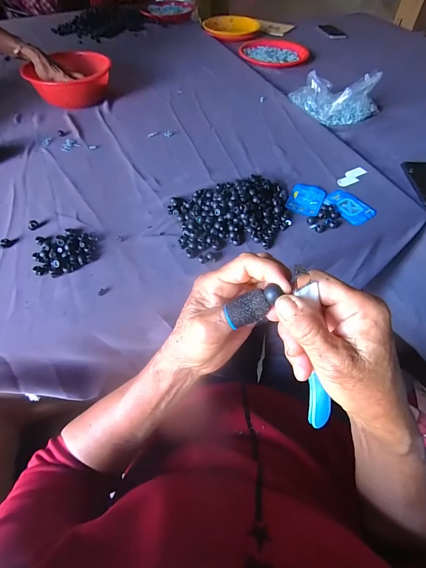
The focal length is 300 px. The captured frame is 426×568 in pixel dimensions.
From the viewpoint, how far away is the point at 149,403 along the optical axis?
0.276 metres

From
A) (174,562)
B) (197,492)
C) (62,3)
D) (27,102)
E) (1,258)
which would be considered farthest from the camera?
(62,3)

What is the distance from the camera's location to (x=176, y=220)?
579mm

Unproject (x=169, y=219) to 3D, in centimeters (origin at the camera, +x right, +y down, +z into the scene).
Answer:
(-8.5, -12.5, 58.3)

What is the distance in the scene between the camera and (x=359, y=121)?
841 millimetres

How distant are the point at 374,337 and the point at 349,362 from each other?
0.074 ft

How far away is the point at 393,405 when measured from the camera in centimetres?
18.9

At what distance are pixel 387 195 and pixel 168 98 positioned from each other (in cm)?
68.3

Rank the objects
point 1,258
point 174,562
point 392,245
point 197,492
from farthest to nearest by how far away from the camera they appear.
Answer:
point 392,245, point 1,258, point 197,492, point 174,562

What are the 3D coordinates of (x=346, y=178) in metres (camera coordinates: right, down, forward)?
(0.301, -0.238, 0.673)

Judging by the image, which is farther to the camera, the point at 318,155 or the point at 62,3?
the point at 62,3

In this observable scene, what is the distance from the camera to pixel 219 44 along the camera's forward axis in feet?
3.856

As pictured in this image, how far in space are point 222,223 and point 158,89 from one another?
26.01 inches

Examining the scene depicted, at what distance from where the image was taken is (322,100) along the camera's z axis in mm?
802

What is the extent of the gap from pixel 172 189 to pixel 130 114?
15.05 inches

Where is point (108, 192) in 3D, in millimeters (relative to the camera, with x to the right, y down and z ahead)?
(-226, -199, 649)

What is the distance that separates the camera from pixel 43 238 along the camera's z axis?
1.804ft

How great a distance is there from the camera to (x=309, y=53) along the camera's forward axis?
1.139 m

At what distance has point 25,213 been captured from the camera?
608mm

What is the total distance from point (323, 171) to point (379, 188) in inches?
4.91

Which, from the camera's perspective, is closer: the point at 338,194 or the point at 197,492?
the point at 197,492

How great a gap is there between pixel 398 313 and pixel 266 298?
0.681 m

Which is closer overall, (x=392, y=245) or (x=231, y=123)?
(x=392, y=245)
